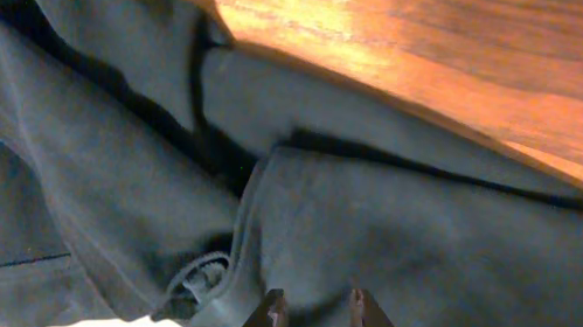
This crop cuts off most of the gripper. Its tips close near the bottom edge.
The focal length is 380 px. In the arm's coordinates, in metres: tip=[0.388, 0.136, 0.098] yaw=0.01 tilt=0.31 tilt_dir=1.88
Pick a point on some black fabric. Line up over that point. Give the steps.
Black fabric: at (120, 120)
Where the gripper would land: (335, 233)
Gap right in the image ~ -0.094 m
Gap up in the image ~ 0.050 m
Image right, in the arm's axes = (cos(yaw), sin(yaw)) = (cos(0.01), sin(0.01)) = (1.000, 0.010)
Image up, in the arm's axes = (-sin(yaw), cos(yaw)) = (-0.010, 1.000)
Move = gap right * image right + gap up * image up = -0.094 * (1.000, 0.010) + 0.050 * (-0.010, 1.000) = (-0.095, 0.049) m
Goal = tip + move = (0.388, 0.136) + (-0.095, 0.049) = (0.293, 0.185) m
Distance to move = sqrt((-0.095)**2 + 0.049**2) = 0.107 m
Lined up before the move (within 0.02 m)? 0.107 >= 0.02, so no
